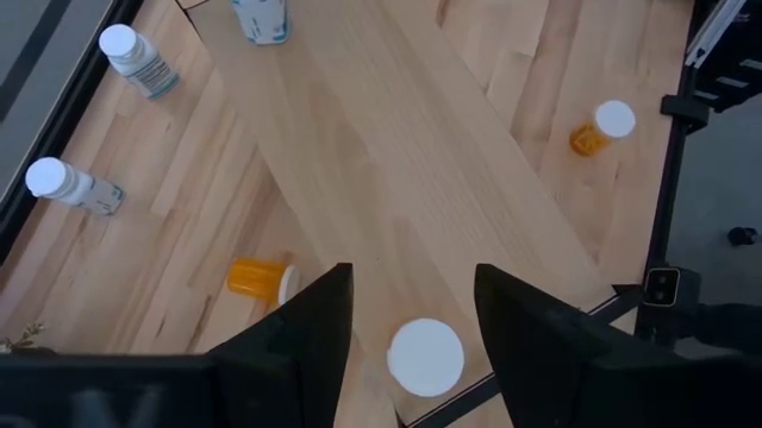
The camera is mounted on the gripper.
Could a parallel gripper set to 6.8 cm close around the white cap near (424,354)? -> Yes.
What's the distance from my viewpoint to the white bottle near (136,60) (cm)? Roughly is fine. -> 43
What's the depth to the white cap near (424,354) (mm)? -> 231
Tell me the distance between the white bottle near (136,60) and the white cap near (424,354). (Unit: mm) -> 443
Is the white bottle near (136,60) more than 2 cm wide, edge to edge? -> Yes.
